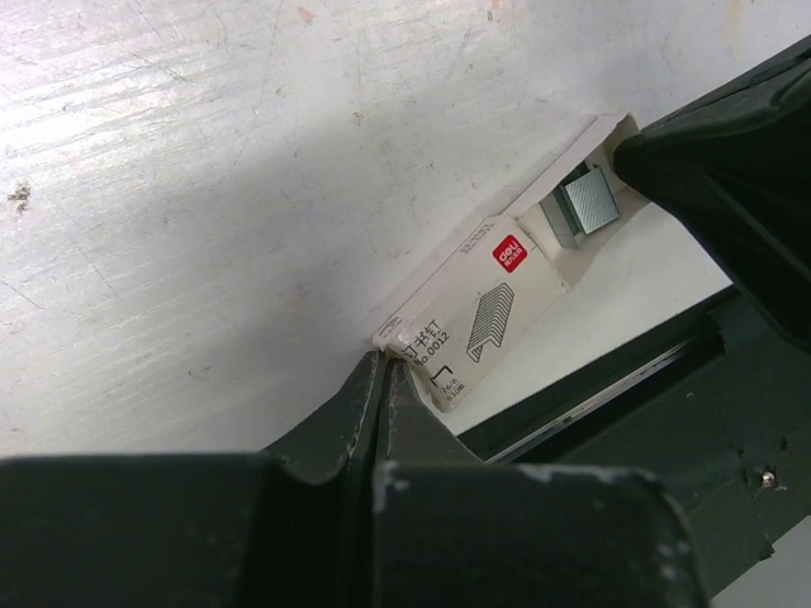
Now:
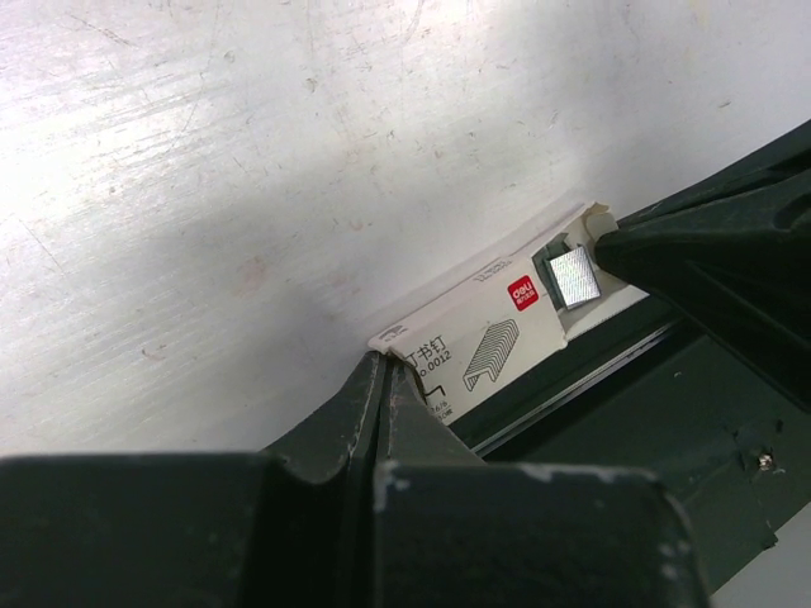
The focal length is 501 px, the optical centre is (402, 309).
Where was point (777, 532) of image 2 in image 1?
[774, 544]
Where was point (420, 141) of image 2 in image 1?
[453, 167]
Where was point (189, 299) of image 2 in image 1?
[226, 319]
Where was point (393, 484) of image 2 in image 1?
on the gripper
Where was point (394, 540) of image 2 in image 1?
on the gripper
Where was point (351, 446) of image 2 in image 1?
on the gripper
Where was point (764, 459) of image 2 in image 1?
[767, 476]
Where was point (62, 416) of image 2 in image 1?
[104, 427]
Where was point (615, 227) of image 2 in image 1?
moved
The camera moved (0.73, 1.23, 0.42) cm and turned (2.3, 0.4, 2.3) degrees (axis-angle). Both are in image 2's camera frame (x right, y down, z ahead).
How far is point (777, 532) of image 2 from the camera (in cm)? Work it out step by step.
Match in image 1: (774, 544)
Lens distortion: small
With the camera's turn undone = (774, 544) rotated by (-2.3, -0.4, -2.3) degrees = (785, 552)
Disparity in y = 552 − 532 = 20 px
Pixels from centre = 552 − 309 = 243 px
Depth = (focal length × move down − pixels from centre × move ahead) / disparity = (501 × 1.23 − 243 × 0.42) / 20 = (616.23 − 102.06) / 20 = 514.17 / 20 = 25.7 cm
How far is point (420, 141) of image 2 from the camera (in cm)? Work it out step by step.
Match in image 1: (453, 167)
Lens distortion: small
With the camera's turn undone = (453, 167) rotated by (-2.3, -0.4, -2.3) degrees = (444, 187)
Disparity in y = 187 − 141 = 46 px
Pixels from centre = 187 − 309 = -122 px
Depth = (focal length × move down − pixels from centre × move ahead) / disparity = (501 × 1.23 − (-122) × 0.42) / 46 = (616.23 − (-51.24)) / 46 = 667.47 / 46 = 14.5 cm
